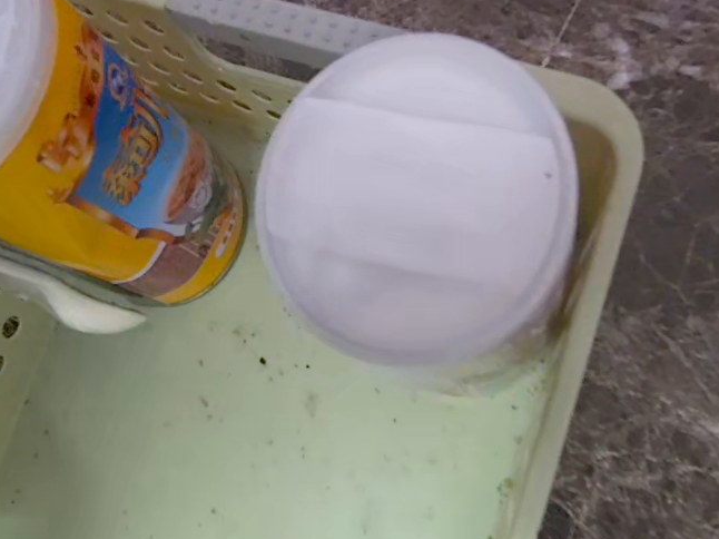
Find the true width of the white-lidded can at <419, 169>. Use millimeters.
Something like 65 mm.
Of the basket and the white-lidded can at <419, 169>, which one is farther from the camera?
The basket, I'd say.
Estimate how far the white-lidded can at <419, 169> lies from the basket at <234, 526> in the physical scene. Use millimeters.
The distance is about 169 mm.
